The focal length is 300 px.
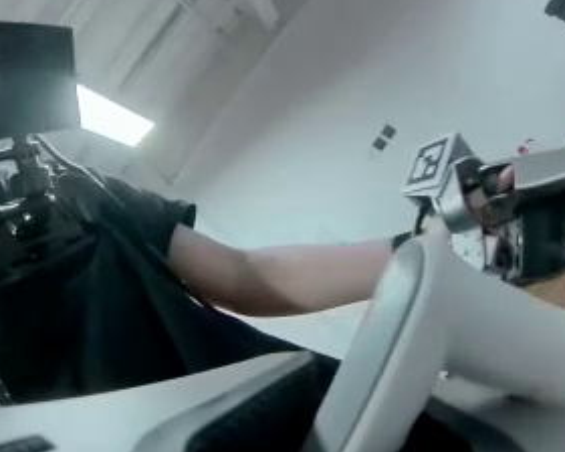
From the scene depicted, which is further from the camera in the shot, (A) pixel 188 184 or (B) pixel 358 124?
(A) pixel 188 184

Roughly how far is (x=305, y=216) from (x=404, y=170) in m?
0.842

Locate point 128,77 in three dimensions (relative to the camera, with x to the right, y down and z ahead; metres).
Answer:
(-1.144, -1.040, 1.990)

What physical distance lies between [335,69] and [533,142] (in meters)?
1.596

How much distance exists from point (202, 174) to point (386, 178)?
4.984 ft

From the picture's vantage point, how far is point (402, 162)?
2.114 metres

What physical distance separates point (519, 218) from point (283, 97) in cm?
238.8

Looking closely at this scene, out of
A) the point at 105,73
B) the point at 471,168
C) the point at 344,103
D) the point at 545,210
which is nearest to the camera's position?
the point at 545,210

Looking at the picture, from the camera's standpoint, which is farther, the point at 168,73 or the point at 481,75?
the point at 168,73

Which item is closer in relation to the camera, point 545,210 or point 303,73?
point 545,210

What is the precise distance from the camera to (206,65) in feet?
8.169

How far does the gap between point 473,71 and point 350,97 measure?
1008mm

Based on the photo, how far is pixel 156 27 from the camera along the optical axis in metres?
1.858

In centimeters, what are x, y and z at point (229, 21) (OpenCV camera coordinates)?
(-50.7, -171.9, 228.5)

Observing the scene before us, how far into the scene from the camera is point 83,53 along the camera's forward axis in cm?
160.3

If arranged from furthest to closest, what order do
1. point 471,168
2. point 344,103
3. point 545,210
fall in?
1. point 344,103
2. point 471,168
3. point 545,210

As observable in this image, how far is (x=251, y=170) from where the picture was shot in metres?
2.463

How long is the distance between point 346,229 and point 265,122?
3.550 ft

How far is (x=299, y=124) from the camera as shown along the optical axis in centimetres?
232.8

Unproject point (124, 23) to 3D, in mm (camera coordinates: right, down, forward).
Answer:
(-1067, -1268, 1660)

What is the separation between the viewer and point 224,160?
2.517 m

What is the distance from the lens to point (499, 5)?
1734 millimetres

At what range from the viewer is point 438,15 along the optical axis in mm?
1915
